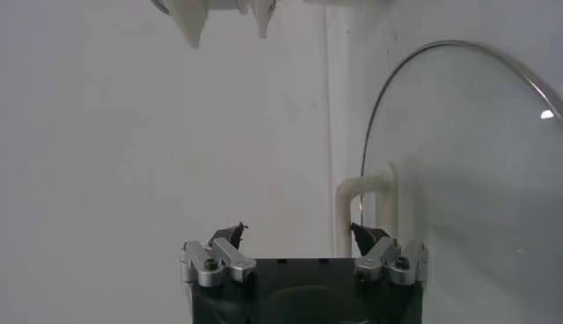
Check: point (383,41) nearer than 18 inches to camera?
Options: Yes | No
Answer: Yes
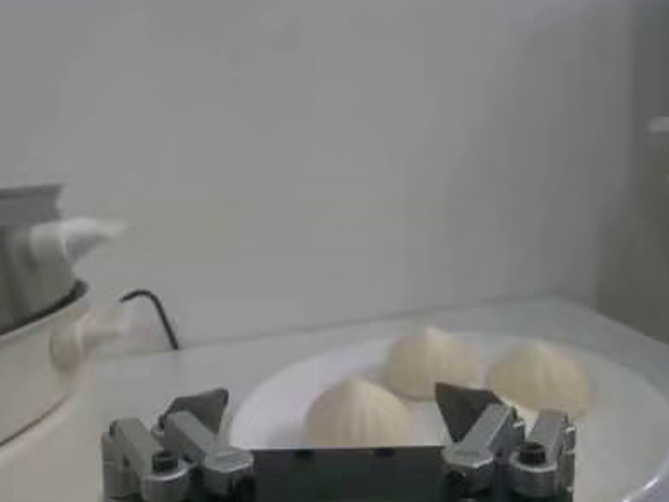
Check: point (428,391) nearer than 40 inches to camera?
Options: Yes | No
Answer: Yes
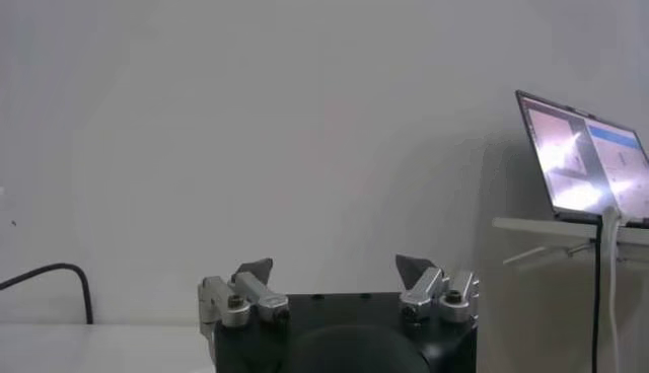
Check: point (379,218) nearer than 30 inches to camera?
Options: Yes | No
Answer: Yes
